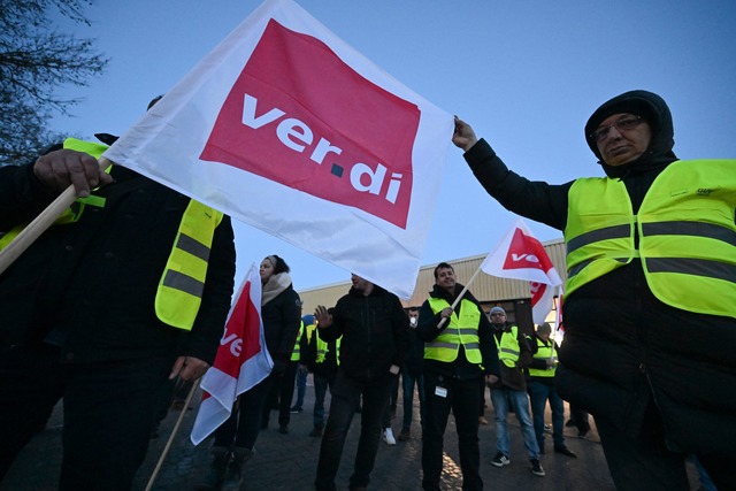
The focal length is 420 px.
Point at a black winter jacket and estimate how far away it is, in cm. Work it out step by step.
Location: (369, 332)
Endpoints: (369, 380), (374, 285)
Size in the image = √((374 - 369)² + (380 - 285)²) = 95 px
Actual size ≈ 57.9 cm
Distance from the camera = focal length × actual size / size in the image = 420 × 57.9 / 95 = 256.0 cm
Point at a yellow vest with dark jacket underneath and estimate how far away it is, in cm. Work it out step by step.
Location: (662, 235)
Endpoints: (567, 224), (735, 242)
Size in the image = √((735 - 567)² + (242 - 224)²) = 169 px
Actual size ≈ 47.0 cm
Distance from the camera = focal length × actual size / size in the image = 420 × 47.0 / 169 = 116.8 cm
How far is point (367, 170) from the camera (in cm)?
147.5
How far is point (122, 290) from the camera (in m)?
1.261
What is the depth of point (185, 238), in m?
1.387
